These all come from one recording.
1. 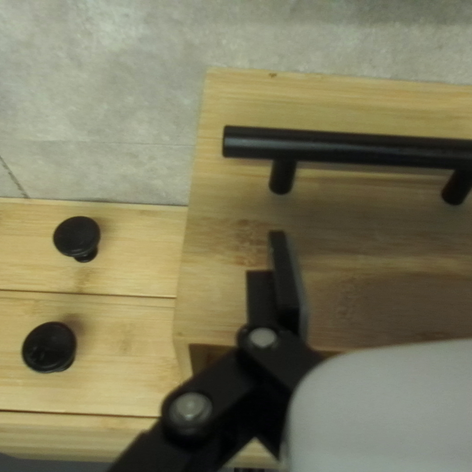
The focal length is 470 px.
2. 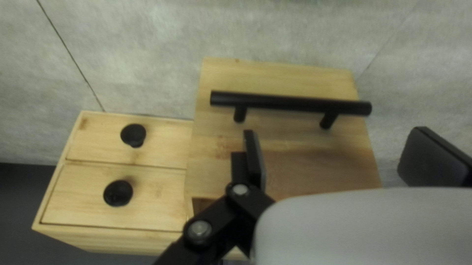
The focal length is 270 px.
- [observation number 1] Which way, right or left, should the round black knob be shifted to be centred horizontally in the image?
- Right.
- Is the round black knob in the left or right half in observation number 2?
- Left.
